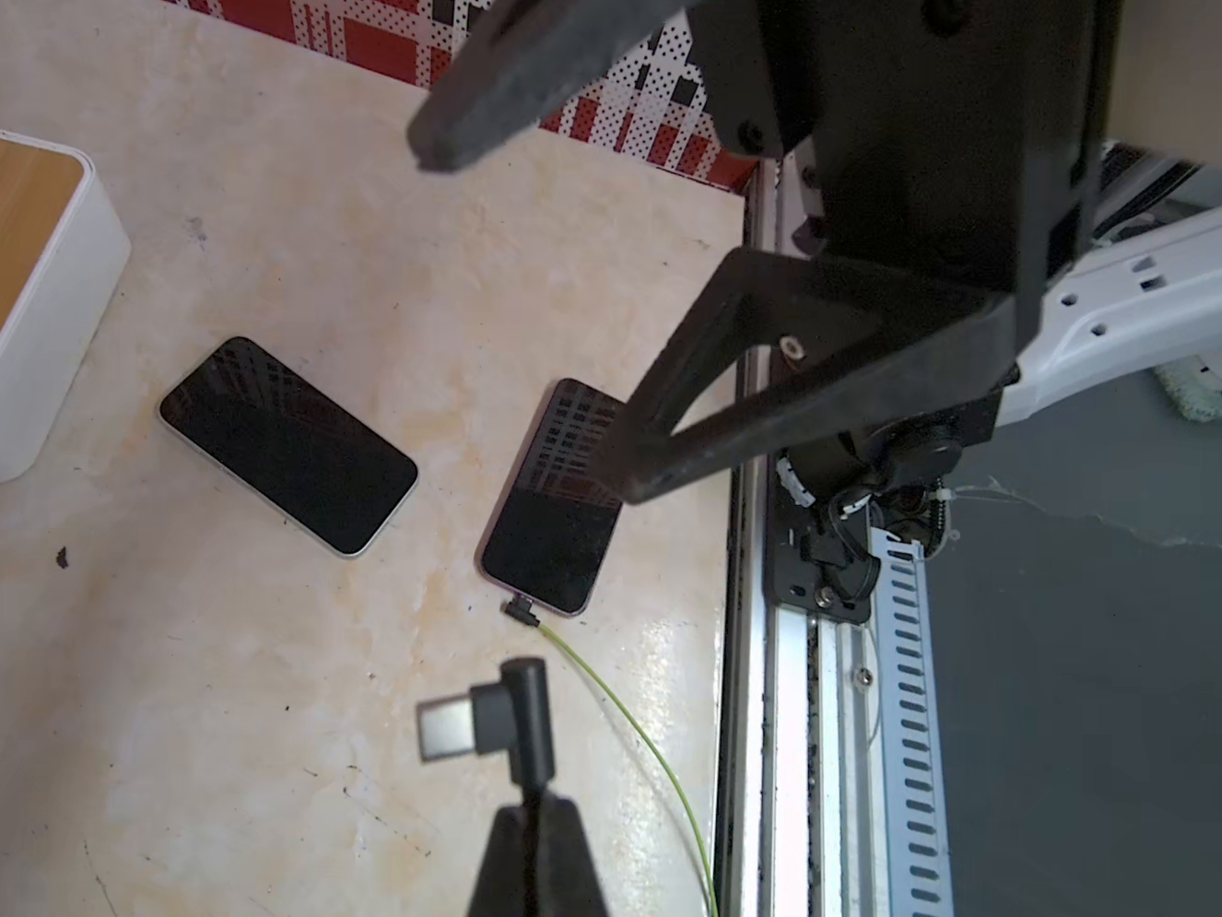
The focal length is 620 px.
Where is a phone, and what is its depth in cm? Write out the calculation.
Location: (241, 408)
Edge pixels: (193, 371), (388, 517)
Apparent size = √((388 - 193)² + (517 - 371)²) = 244 px
True size ≈ 14.7 cm
Distance from the camera = focal length × true size / apparent size = 620 × 14.7 / 244 = 37.4 cm
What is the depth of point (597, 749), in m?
0.351
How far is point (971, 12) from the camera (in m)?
0.095
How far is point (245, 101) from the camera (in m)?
0.484
